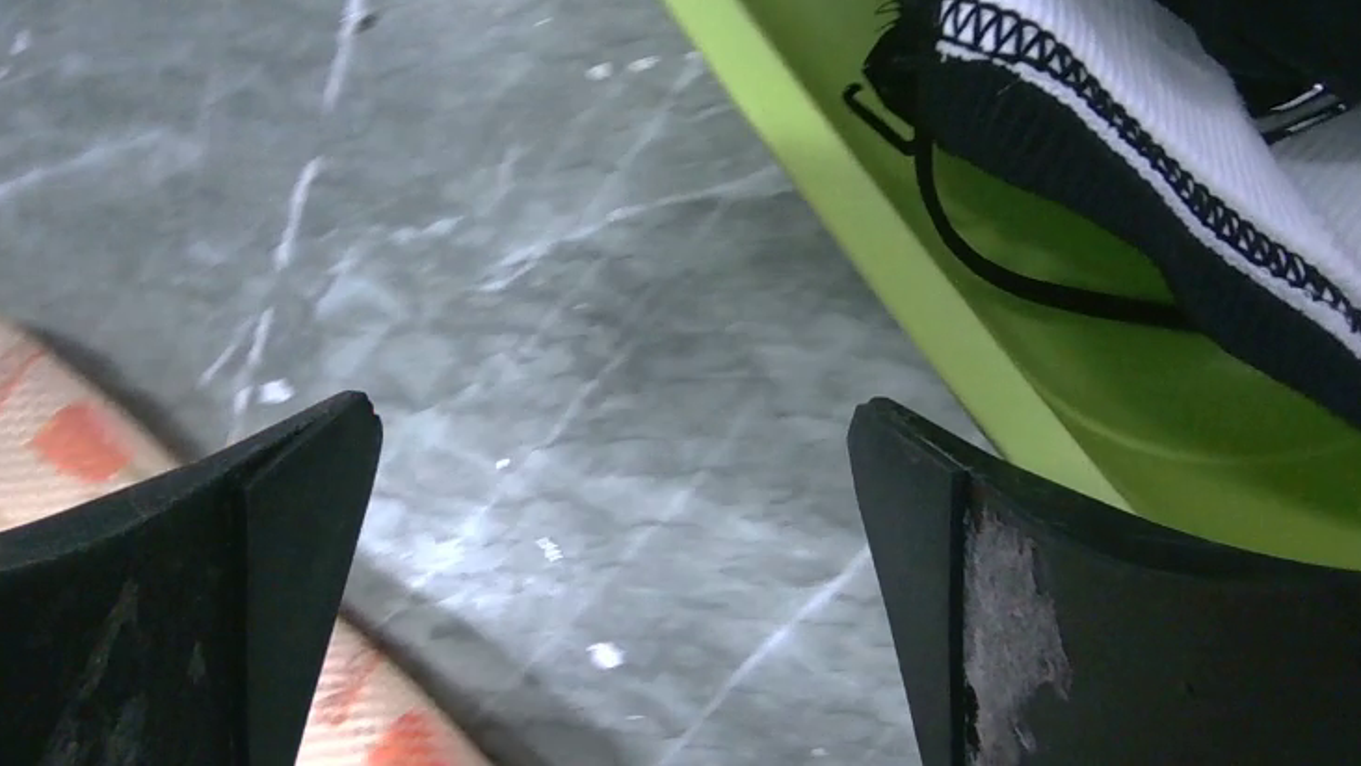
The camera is 0.194 m above the table.
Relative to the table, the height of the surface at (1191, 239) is 0.075 m.
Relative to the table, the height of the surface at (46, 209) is 0.000 m.
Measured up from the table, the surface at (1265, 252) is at 0.071 m.
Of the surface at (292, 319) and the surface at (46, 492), the surface at (46, 492) is higher.
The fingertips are 0.049 m off the table.
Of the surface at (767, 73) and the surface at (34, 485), the surface at (34, 485) is lower.
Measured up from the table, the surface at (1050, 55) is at 0.087 m.
